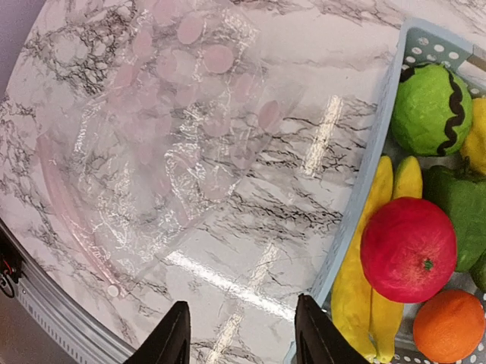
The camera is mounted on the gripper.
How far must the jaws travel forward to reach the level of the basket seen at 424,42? 121 millimeters.
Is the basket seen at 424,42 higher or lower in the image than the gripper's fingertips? Higher.
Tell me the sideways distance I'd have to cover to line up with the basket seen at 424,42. Right 148 millimeters.
